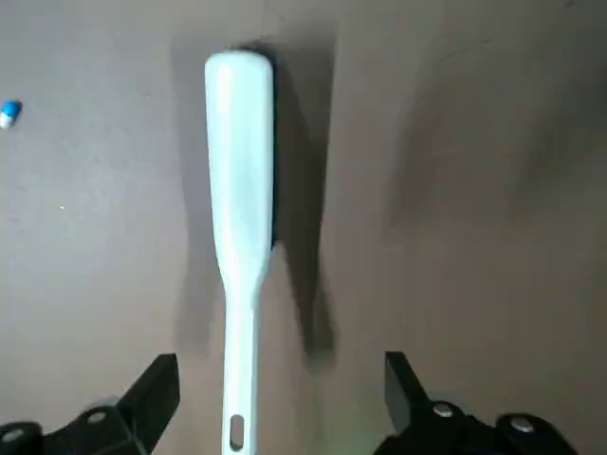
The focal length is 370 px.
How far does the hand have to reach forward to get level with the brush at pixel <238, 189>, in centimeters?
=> The brush at pixel <238, 189> is 8.1 centimeters ahead.
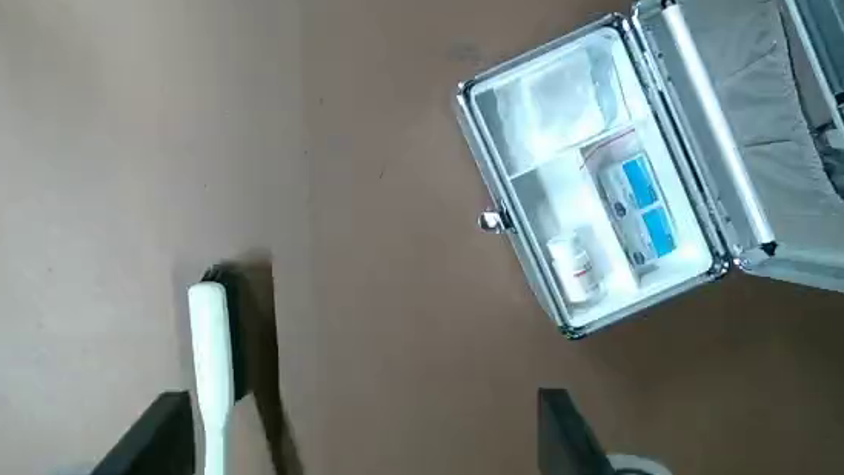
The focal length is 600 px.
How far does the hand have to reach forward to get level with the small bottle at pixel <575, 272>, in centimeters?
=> The small bottle at pixel <575, 272> is 37.0 centimeters ahead.
